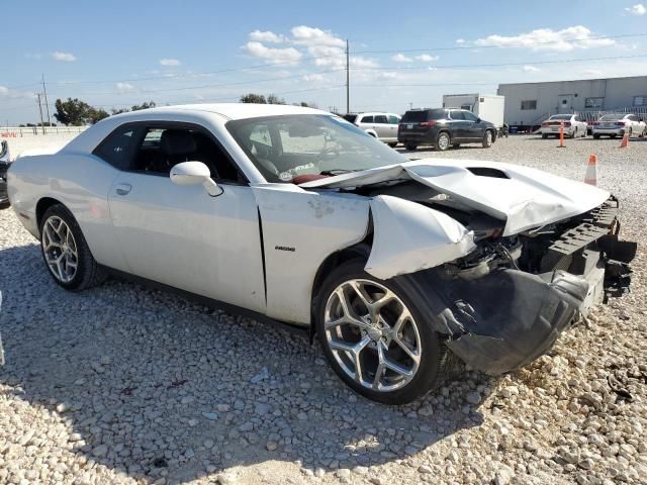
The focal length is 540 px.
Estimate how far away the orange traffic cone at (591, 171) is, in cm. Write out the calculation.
Endpoints: (595, 154), (590, 184)
Physical size ≈ 26.3 cm
Size in the image = √((595 − 590)² + (184 − 154)²) = 30 px
Distance = focal length × physical size / size in the image = 540 × 26.3 / 30 = 473.4 cm
